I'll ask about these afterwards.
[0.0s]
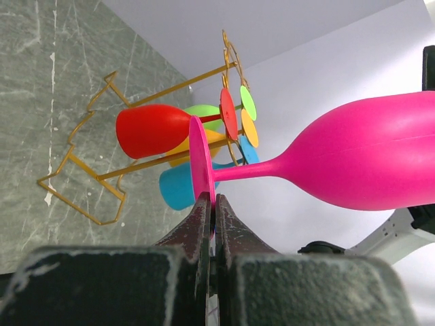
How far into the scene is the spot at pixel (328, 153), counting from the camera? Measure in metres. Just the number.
0.166
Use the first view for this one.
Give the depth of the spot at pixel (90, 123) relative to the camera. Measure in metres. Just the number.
0.594
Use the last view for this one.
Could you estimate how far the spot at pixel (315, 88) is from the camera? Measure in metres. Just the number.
0.958
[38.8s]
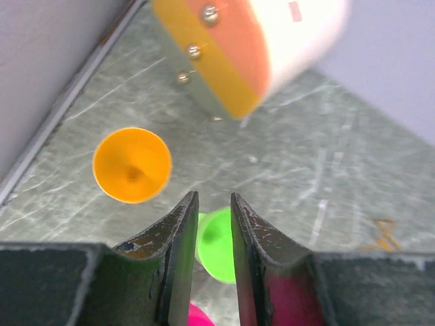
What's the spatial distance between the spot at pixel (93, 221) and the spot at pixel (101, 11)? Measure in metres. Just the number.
0.353
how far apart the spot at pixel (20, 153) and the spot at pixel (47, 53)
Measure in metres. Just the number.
0.170
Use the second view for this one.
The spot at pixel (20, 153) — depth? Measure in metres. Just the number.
0.427
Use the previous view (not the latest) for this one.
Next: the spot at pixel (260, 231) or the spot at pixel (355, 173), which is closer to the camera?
spot at pixel (355, 173)
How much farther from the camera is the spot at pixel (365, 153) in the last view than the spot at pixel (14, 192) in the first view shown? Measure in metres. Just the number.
0.193
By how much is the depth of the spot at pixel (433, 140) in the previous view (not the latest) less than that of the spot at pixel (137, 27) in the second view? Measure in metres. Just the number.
0.346
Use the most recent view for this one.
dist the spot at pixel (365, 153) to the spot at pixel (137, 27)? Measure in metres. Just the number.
0.555
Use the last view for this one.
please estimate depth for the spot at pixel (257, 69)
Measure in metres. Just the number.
0.318
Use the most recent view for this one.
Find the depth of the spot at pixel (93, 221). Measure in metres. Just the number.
0.416
